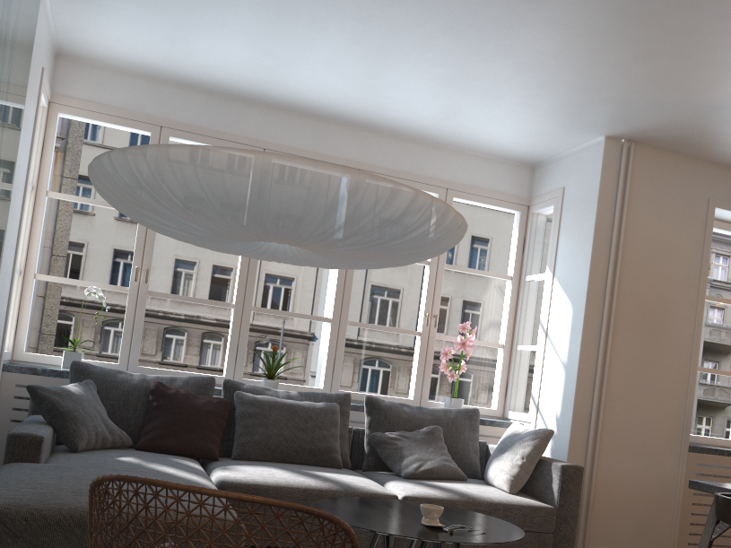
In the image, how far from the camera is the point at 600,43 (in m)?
4.03

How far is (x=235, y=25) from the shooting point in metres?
4.45

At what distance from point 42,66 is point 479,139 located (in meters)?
2.86

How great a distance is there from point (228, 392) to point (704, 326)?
2239 inches

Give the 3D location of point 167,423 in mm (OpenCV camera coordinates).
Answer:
(-1109, 838, 4420)

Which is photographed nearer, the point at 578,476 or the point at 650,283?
the point at 578,476

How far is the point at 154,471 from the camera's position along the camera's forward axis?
12.0ft

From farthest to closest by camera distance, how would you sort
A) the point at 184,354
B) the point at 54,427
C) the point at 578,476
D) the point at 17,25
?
the point at 184,354
the point at 578,476
the point at 54,427
the point at 17,25

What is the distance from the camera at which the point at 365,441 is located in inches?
195

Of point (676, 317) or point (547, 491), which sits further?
point (676, 317)

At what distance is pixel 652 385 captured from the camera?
5.29 metres

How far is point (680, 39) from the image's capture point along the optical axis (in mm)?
3858

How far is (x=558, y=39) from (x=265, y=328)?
55.7 metres

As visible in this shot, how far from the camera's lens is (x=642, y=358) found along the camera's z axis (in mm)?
5281

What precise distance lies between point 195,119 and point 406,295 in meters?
50.8

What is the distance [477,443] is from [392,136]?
230cm

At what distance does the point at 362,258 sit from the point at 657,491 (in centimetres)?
330

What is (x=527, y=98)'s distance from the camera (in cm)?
487

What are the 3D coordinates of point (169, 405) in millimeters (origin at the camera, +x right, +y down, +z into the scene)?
(-1109, 749, 4493)

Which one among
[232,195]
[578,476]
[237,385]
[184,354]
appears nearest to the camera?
[232,195]

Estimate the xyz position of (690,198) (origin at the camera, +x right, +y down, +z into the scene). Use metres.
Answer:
(2.25, -0.52, 5.49)

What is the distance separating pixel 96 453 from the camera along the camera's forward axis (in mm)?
4028
